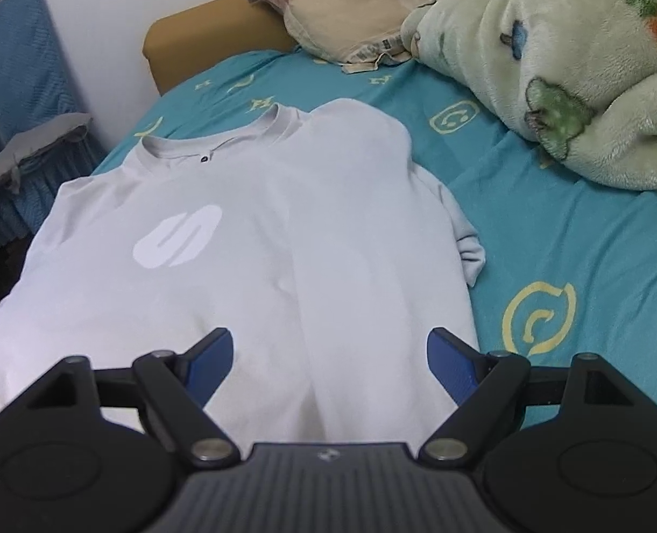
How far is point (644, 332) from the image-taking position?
0.680 ft

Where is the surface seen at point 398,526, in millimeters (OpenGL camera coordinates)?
(9, -34, -43)

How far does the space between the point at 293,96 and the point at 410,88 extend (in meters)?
0.191

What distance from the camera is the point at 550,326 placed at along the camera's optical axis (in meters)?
0.236

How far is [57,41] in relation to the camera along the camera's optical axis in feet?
3.036

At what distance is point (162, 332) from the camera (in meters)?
0.277

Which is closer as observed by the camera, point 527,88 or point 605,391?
point 605,391

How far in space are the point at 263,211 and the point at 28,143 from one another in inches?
38.58

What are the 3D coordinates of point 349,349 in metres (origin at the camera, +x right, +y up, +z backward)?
(0.012, -0.050, -0.236)

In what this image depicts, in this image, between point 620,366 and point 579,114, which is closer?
point 620,366

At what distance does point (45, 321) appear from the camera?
31.9 centimetres

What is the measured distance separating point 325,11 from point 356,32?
0.083 meters

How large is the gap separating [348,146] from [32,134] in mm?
1133

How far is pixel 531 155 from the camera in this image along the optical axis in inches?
14.67

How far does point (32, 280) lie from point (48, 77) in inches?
39.73

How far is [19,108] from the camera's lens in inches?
38.68

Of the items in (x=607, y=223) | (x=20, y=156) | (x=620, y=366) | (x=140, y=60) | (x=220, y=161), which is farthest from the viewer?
(x=140, y=60)

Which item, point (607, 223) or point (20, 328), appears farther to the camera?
point (20, 328)

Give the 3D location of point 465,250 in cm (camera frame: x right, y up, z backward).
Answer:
(9.9, 1.1, -27.9)

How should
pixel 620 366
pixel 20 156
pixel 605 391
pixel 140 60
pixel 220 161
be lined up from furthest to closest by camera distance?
pixel 140 60 > pixel 20 156 > pixel 220 161 > pixel 620 366 > pixel 605 391

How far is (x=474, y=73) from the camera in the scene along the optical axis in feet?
1.348

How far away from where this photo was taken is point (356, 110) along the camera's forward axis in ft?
1.381
